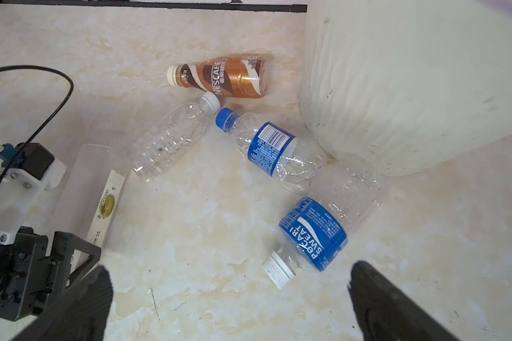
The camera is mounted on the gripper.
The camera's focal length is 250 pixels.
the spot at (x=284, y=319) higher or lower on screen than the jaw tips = lower
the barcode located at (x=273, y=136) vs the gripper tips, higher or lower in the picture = higher
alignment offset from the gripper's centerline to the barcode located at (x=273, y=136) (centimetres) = right 5.8, down 5.4
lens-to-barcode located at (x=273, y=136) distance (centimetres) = 31.3
